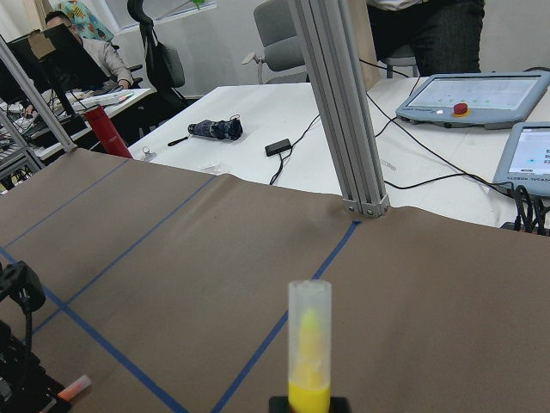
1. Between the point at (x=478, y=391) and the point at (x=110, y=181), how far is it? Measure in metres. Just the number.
0.98
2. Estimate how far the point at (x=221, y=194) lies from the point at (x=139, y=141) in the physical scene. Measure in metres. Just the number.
0.90
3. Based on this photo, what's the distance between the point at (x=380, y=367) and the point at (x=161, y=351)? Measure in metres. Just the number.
0.30
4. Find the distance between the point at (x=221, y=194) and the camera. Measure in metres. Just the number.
0.83
